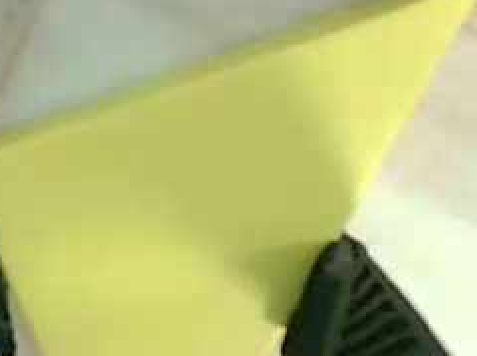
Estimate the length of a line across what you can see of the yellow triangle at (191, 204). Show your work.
Actual span ≈ 3.8 cm
Edge pixels: (44, 121), (307, 271)
Span in pixels = √((307 − 44)² + (271 − 121)²) = 303 px
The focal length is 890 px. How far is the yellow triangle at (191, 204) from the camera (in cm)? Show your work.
Depth = focal length × actual span / span in pixels = 890 × 3.8 / 303 = 11.2 cm
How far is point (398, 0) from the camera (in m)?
0.108
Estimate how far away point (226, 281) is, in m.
0.114
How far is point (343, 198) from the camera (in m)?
0.112
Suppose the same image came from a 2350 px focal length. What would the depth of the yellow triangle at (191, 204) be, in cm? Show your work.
Depth = focal length × actual span / span in pixels = 2350 × 3.8 / 303 = 29.5 cm
